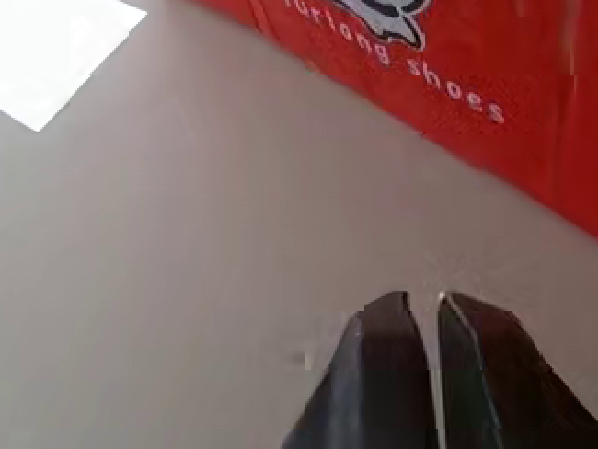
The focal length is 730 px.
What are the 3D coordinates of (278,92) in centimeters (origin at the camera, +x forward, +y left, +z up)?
(18.6, 0.5, 3.3)

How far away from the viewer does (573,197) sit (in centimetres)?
14.1

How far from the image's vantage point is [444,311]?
0.319 ft

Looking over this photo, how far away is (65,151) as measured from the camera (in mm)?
198

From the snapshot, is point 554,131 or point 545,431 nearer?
point 545,431

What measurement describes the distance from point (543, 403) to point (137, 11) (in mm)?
181

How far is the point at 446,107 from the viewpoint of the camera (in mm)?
152

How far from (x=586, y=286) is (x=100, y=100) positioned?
0.135 meters

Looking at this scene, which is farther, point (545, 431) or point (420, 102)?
point (420, 102)

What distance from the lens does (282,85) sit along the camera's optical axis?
18.7 cm

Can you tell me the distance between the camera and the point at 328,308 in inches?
5.99

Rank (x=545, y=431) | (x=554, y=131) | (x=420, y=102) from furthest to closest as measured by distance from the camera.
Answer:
(x=420, y=102) > (x=554, y=131) > (x=545, y=431)

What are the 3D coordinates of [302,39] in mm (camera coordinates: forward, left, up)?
(184, -1, 45)

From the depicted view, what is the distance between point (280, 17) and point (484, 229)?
0.075m

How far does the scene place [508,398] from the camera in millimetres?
69

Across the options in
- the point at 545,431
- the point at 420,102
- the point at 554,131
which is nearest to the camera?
the point at 545,431

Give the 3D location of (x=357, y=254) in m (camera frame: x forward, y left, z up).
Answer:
(0.157, -0.013, -0.007)

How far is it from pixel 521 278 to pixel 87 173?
11.2 cm

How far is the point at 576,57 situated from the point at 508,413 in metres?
0.064

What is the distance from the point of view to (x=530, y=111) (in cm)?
13.0

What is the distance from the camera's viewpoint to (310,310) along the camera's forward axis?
15.3cm

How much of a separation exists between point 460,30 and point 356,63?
4.7cm
